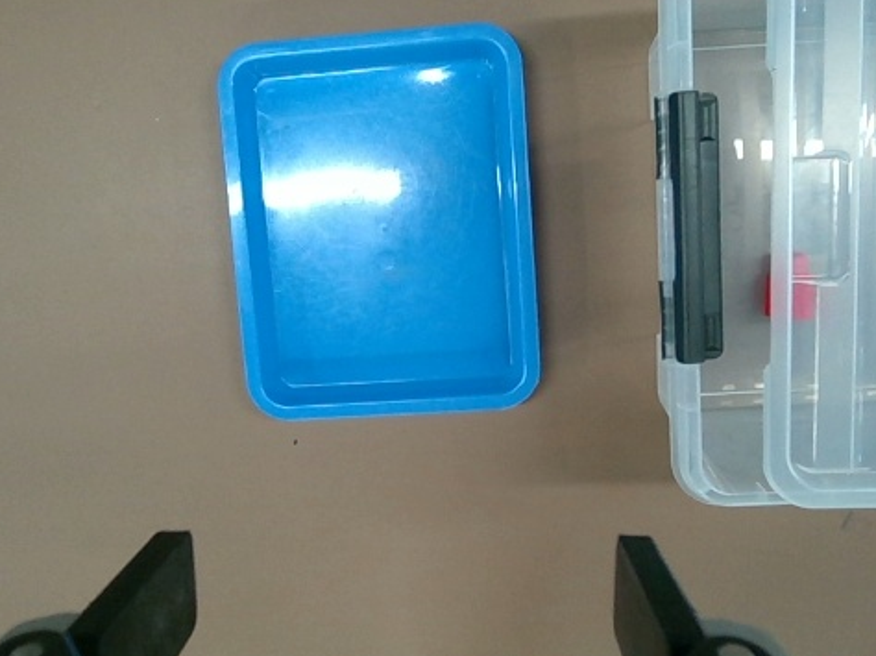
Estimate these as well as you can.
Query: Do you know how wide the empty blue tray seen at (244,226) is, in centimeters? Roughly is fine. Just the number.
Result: 27
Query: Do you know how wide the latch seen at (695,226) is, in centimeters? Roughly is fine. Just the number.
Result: 4
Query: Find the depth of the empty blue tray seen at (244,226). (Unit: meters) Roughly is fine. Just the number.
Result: 0.64
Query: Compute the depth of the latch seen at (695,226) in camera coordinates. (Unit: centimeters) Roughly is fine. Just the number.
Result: 47
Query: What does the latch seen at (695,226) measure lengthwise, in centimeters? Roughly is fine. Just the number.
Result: 18
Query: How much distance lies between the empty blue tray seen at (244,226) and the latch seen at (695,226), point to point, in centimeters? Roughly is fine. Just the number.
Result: 38
